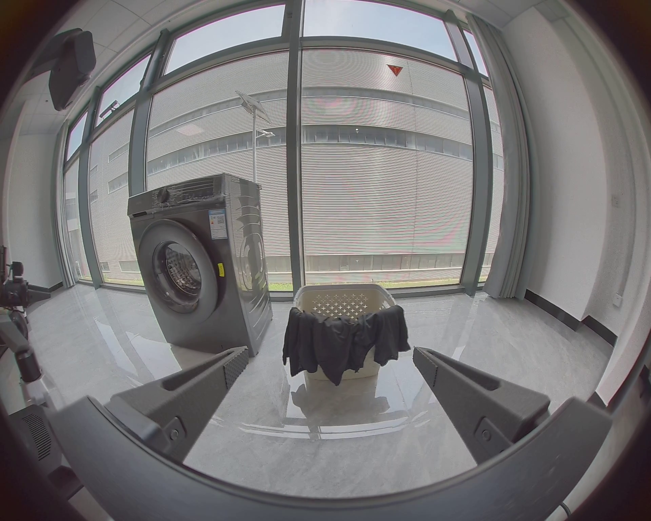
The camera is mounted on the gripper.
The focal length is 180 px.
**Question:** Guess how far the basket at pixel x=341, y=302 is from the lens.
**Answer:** 0.813 m

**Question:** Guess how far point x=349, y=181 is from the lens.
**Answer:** 1.153 m

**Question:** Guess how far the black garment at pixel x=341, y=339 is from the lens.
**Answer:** 0.534 m

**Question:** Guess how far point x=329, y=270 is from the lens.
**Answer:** 1.344 m

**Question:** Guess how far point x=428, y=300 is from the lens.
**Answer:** 1.267 m

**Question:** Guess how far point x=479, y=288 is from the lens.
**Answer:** 1.333 m

